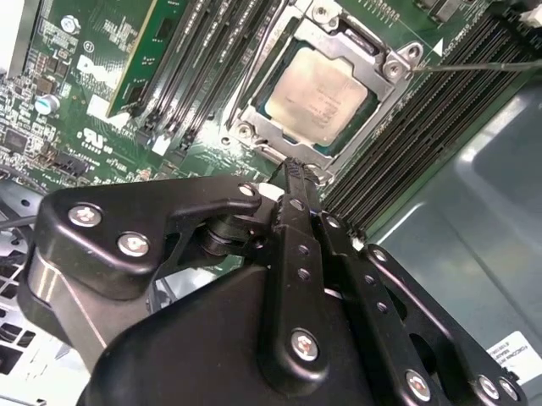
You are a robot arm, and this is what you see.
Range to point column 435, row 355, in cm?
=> 9.4
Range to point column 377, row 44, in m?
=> 0.164
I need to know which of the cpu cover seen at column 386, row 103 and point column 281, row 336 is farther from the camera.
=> cpu cover seen at column 386, row 103
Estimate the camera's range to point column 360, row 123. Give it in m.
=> 0.185
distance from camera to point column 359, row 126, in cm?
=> 18.6
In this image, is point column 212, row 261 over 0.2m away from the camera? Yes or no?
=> No
